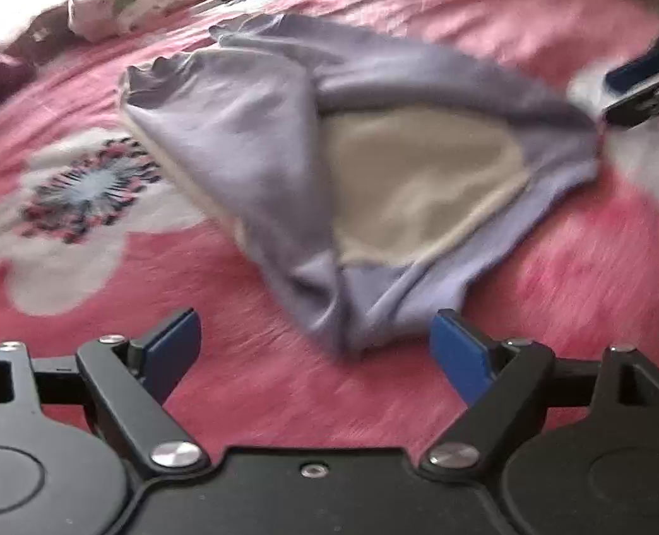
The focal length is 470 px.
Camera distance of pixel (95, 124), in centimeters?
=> about 38.9 cm
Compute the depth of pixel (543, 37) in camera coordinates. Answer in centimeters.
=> about 33.6 cm
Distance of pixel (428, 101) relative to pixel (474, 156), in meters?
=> about 0.054 m
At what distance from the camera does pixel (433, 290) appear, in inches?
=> about 7.4 in
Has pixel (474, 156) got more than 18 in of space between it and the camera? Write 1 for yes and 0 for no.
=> 0
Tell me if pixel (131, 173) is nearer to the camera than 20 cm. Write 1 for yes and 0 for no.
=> 0
